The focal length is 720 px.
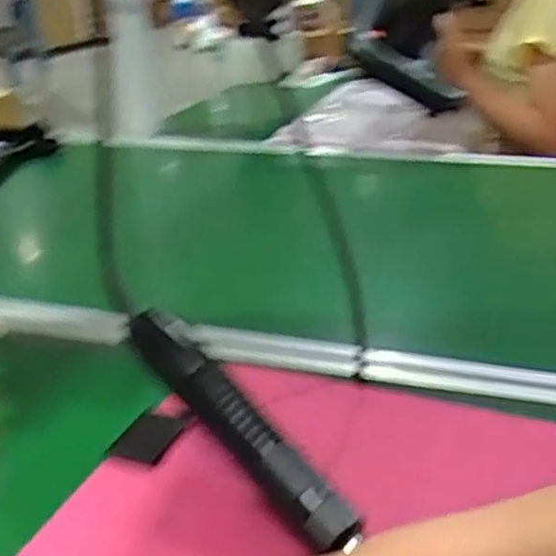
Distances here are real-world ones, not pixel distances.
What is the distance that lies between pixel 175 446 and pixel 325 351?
0.175 m

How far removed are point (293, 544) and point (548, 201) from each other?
0.887 m

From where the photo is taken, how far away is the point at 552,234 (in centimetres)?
119.1

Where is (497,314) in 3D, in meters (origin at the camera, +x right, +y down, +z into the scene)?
(0.420, 0.070, 1.374)

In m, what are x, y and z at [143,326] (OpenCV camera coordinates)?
(-0.086, 0.031, 0.466)

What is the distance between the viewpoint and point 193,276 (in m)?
1.637

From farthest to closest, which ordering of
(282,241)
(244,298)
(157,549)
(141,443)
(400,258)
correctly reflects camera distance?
1. (244,298)
2. (282,241)
3. (400,258)
4. (141,443)
5. (157,549)

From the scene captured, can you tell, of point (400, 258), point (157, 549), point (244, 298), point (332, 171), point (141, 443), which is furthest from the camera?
point (244, 298)

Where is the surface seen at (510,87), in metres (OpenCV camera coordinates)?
(0.399, -0.328, 1.245)

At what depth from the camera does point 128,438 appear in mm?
493

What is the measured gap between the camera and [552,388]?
21.14 inches

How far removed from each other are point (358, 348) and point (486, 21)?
3.718ft

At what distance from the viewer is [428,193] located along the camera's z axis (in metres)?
1.180

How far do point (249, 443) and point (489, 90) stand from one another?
0.992 meters

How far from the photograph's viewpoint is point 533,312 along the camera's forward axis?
1356 mm

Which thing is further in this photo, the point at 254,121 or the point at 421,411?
the point at 254,121

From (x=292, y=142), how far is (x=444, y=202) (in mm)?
270

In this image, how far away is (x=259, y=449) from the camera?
415 millimetres

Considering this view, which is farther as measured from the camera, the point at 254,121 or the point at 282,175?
the point at 254,121

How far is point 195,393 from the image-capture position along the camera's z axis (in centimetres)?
44.9

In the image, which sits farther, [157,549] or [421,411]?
[421,411]

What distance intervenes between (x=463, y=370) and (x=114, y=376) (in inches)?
10.71

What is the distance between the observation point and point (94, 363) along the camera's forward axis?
0.590 metres
